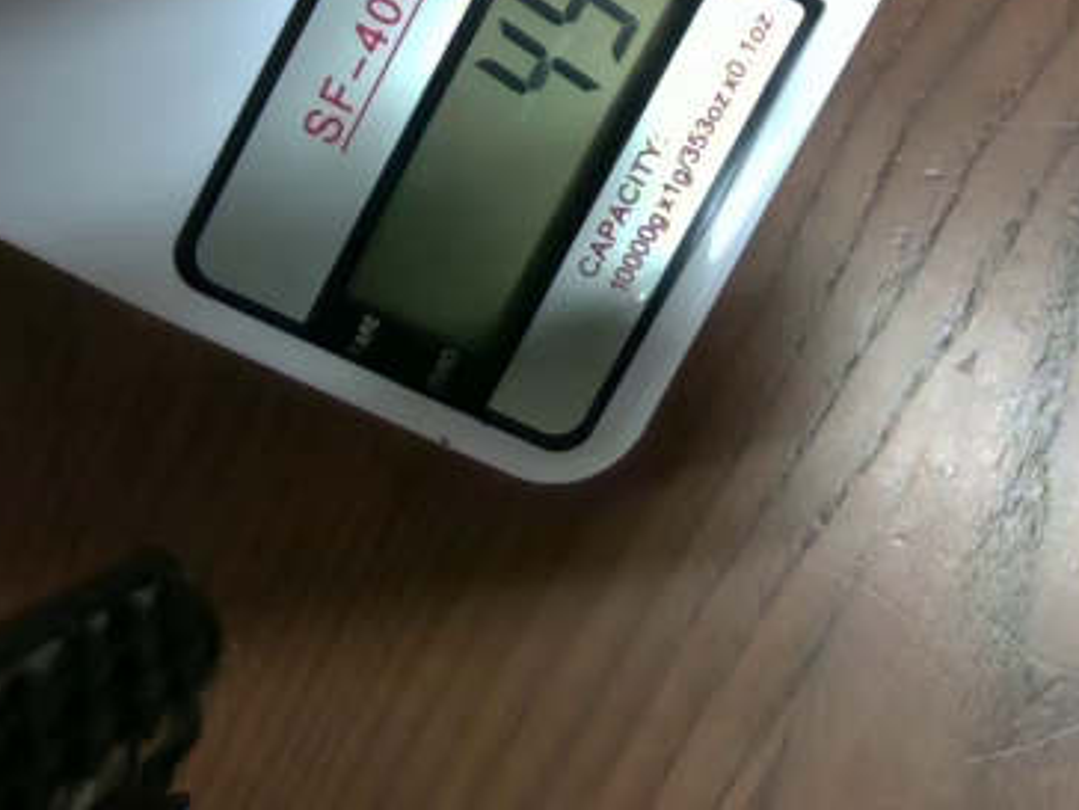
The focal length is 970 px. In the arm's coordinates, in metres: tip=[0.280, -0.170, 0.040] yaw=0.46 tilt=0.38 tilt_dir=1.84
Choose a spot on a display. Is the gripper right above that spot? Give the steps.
Display: pixel (576, 13)
Spot straight below the gripper: (637, 468)
Gap right in the image ≈ -0.008 m
Gap up in the image ≈ 0.064 m
Image right, in the arm's axes = (cos(yaw), sin(yaw)) = (cos(0.46), sin(0.46)) = (0.896, 0.444)
Image up, in the arm's axes = (-sin(yaw), cos(yaw)) = (-0.444, 0.896)
Move = gap right * image right + gap up * image up = -0.008 * (0.896, 0.444) + 0.064 * (-0.444, 0.896) = (-0.036, 0.054) m
Goal = tip + move = (0.280, -0.170) + (-0.036, 0.054) = (0.244, -0.116) m
Distance to move = sqrt((-0.036)^2 + 0.054^2) = 0.065 m
Lined up (within 0.02 m)? 0.065 >= 0.02, so no
